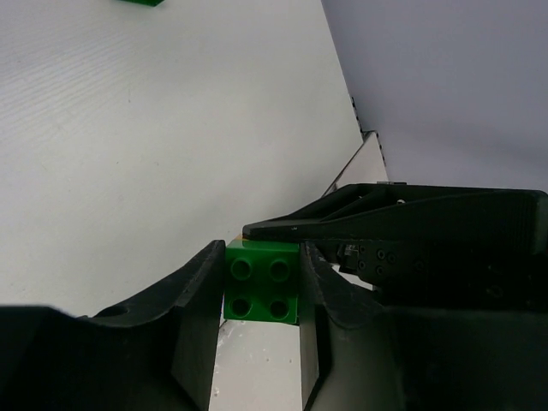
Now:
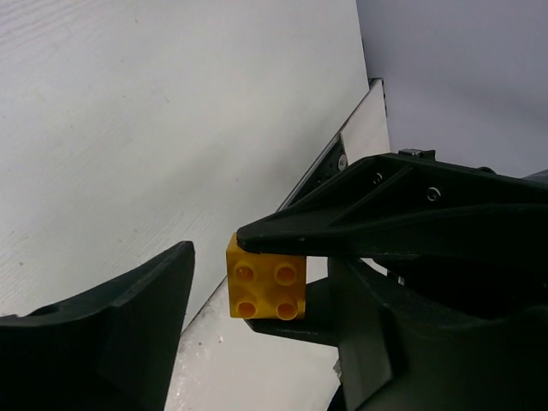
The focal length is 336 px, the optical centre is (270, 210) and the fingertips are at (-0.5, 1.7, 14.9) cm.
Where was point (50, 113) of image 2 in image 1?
[51, 180]
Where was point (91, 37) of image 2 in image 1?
[89, 116]
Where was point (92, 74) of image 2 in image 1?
[89, 146]
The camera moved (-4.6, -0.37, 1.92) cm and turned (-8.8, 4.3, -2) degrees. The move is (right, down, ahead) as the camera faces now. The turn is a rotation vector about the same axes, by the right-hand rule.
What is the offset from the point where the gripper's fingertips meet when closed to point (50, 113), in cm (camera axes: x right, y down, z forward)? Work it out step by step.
In image 1: (51, 180)
Lens distortion: small
With the camera's turn undone = (51, 180) rotated by (8.8, -4.3, 2) degrees = (8, 115)
Parallax in x = 8 - 50 = -42 px
Pixels from centre = 8 - 270 = -262 px
Depth = (focal length × move right - pixels from centre × move ahead) / parallax = (336 × (-4.6) - (-262) × 1.92) / (-42) = (-1545.6 - (-503.04)) / (-42) = -1042.56 / (-42) = 24.8 cm
Right of the camera ≈ -16.5 cm
Down from the camera ≈ -7.3 cm
Offset = (right, down, depth) - fingertips = (-16.5, -7.3, 24.8) - (-0.5, 1.7, 14.9) = (-16.0, -9.0, 9.9) cm
Between the fingers? no
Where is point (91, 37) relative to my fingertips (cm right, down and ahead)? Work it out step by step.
In image 1: (89, 116)
Lens distortion: small
With the camera's turn undone = (89, 116) rotated by (8.8, -4.3, 2) degrees = (47, 44)
Parallax in x = 47 - 91 = -44 px
Pixels from centre = 47 - 270 = -223 px
Depth = (focal length × move right - pixels from centre × move ahead) / parallax = (336 × (-4.6) - (-223) × 1.92) / (-44) = (-1545.6 - (-428.16)) / (-44) = -1117.44 / (-44) = 25.4 cm
Right of the camera ≈ -13.7 cm
Down from the camera ≈ -13.3 cm
Offset = (right, down, depth) - fingertips = (-13.7, -13.3, 25.4) - (-0.5, 1.7, 14.9) = (-13.2, -15.0, 10.5) cm
Between the fingers? no
